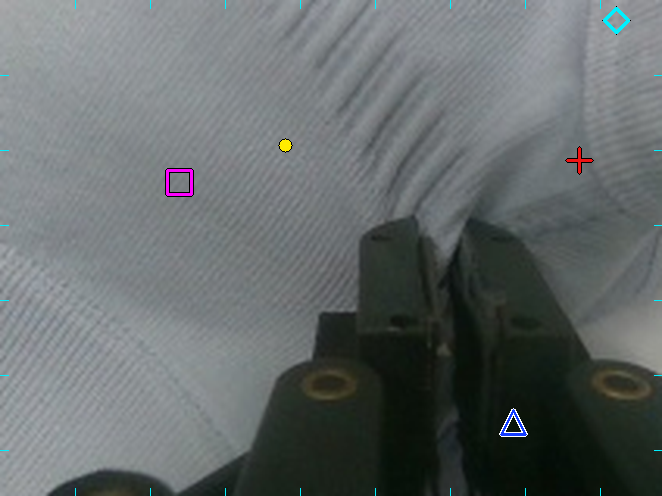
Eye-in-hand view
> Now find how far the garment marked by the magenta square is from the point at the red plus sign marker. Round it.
3 inches
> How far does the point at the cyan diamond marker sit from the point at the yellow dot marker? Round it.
2 inches
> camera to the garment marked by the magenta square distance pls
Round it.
5 inches
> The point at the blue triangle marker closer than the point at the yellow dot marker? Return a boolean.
true
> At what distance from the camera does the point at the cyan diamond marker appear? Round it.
4 inches
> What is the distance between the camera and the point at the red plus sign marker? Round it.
4 inches
